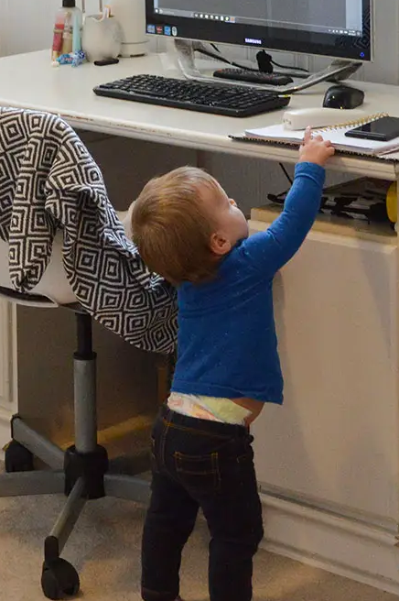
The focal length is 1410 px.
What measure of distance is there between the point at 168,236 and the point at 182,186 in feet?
0.26

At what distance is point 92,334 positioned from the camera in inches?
122

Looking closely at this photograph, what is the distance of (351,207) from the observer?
8.14ft

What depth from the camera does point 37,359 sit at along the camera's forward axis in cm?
308

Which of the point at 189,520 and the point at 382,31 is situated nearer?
the point at 189,520

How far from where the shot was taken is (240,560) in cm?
233

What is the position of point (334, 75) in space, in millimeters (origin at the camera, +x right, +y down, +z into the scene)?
(277, -462, 2877)

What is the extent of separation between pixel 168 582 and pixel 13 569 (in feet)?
1.22

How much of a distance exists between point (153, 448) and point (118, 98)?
0.80 metres

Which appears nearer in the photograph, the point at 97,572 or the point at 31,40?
the point at 97,572

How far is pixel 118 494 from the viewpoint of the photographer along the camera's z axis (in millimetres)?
2788

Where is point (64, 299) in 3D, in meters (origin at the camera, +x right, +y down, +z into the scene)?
(-0.23, 0.00, 2.47)

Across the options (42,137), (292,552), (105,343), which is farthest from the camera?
(105,343)

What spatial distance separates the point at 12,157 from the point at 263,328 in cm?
50

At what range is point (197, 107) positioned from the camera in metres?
2.69

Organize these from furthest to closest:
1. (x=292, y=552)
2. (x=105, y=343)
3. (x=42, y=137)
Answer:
(x=105, y=343) → (x=292, y=552) → (x=42, y=137)

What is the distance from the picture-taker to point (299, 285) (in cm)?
250

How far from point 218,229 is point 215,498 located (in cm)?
44

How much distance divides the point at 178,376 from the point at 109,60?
1.12 m

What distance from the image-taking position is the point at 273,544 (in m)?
2.71

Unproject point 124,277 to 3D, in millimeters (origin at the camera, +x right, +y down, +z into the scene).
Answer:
(-128, -40, 2408)

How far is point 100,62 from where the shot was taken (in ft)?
10.5

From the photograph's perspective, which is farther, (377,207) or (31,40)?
(31,40)
